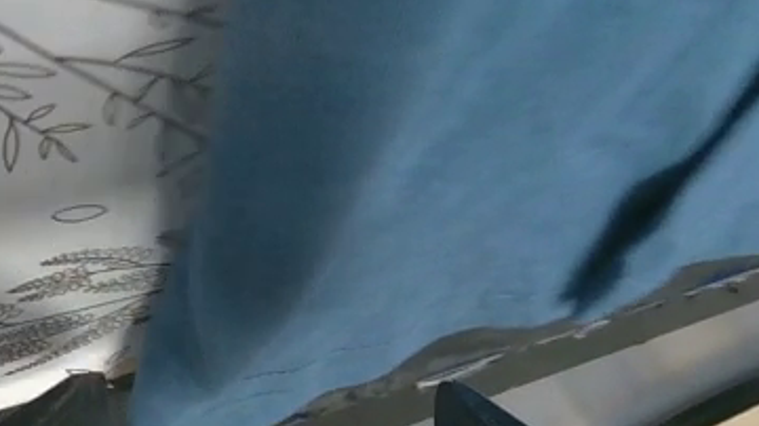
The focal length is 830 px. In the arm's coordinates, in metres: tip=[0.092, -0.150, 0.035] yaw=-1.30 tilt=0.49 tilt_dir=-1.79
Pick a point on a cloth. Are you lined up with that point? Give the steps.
Cloth: at (570, 43)
Going straight down, the gripper lands at: (255, 371)
Gap right in the picture ≈ 0.059 m
Gap up in the picture ≈ 0.047 m
Picture right, in the arm's axes = (cos(yaw), sin(yaw)) = (cos(-1.30), sin(-1.30)) = (0.267, -0.964)
Picture up, in the arm's axes = (-sin(yaw), cos(yaw)) = (0.964, 0.267)
Move = gap right × picture right + gap up × picture up = 0.059 × (0.267, -0.964) + 0.047 × (0.964, 0.267) = (0.061, -0.044) m
New position = tip + move = (0.092, -0.150) + (0.061, -0.044) = (0.153, -0.194) m
Distance to move = √(0.061² + (-0.044)²) = 0.075 m
Lined up (within 0.02 m)? 0.075 ≥ 0.02, so no
